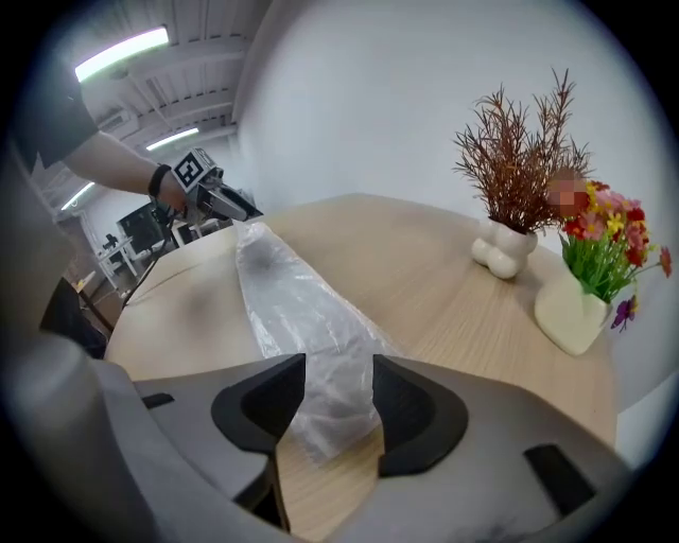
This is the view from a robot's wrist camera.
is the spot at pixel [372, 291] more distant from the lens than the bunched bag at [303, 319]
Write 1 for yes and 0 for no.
1
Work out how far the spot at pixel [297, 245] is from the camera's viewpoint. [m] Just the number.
0.338
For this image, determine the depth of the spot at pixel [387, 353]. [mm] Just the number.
139
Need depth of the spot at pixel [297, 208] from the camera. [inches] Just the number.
24.9
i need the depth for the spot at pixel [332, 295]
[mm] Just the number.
208
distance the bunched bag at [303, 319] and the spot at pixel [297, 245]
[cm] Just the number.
20.2
